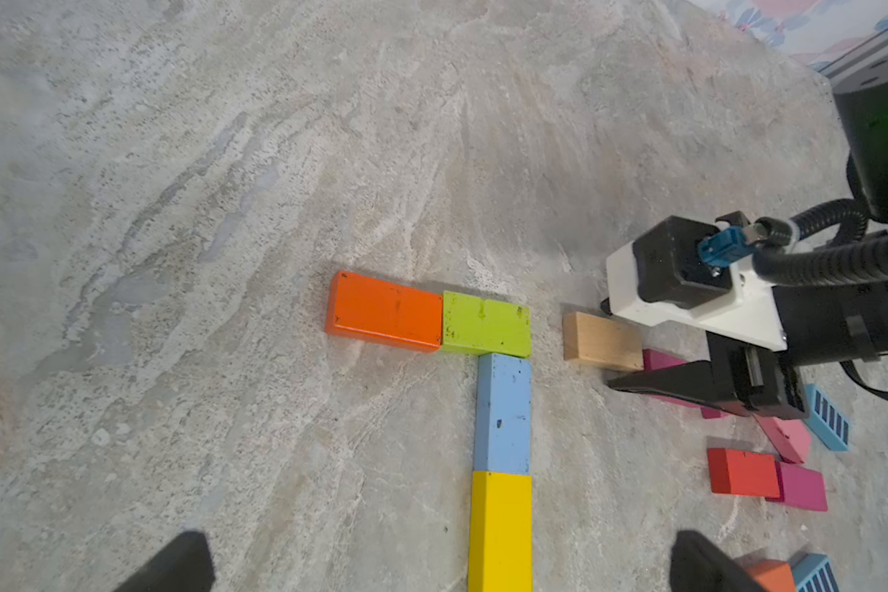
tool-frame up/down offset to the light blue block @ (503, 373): 0.082m down
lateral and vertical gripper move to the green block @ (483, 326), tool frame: 0.024m to the right, 0.061m down
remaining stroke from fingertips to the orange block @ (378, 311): 0.152m
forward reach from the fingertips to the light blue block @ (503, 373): 0.159m
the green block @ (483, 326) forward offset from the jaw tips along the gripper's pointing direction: 0.171m
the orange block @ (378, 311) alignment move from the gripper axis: 0.033m to the left, 0.039m down
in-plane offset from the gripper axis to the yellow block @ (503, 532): 0.031m to the right, 0.133m down
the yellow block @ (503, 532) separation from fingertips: 0.171m
